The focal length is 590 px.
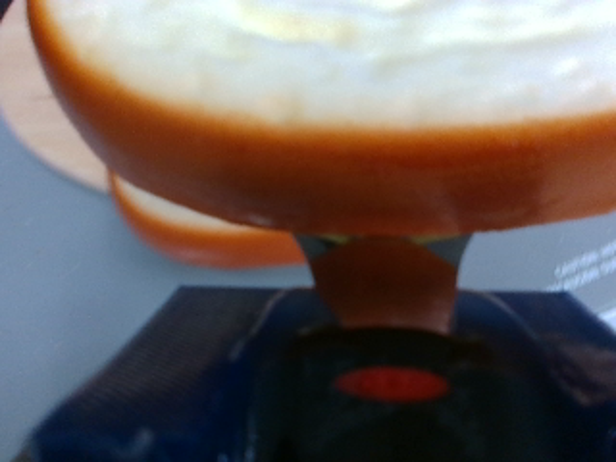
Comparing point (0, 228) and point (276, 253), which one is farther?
point (0, 228)

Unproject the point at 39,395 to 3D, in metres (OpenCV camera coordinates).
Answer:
(-0.075, 0.045, 0.160)

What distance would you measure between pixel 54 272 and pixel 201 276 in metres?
0.043

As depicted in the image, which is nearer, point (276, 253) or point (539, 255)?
point (276, 253)

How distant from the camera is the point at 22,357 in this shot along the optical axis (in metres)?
0.164

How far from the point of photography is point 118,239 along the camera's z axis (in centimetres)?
17.6

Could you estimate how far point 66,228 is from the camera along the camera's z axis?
0.583 feet

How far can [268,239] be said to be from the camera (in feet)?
0.470

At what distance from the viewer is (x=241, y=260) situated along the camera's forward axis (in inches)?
5.86

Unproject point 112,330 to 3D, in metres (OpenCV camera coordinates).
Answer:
(-0.058, 0.028, 0.166)

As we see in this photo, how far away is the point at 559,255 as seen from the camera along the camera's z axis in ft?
0.561

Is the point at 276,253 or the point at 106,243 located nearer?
the point at 276,253

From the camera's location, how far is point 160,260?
0.173m

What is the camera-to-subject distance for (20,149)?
0.620ft

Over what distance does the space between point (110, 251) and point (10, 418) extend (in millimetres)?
52

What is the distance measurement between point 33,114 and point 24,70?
18mm

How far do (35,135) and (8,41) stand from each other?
38mm
